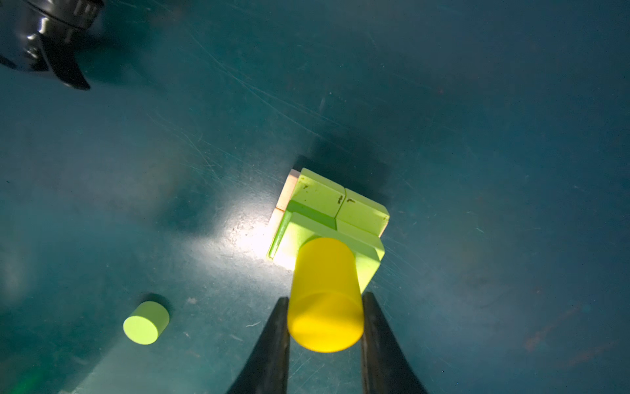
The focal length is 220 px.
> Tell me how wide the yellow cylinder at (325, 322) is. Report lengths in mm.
It measures about 26 millimeters.
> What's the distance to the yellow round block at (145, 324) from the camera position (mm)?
Depth: 187 millimeters.
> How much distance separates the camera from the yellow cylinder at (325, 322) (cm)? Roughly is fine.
That's 8 centimeters.
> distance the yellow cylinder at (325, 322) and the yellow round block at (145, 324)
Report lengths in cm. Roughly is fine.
It's about 19 centimeters.
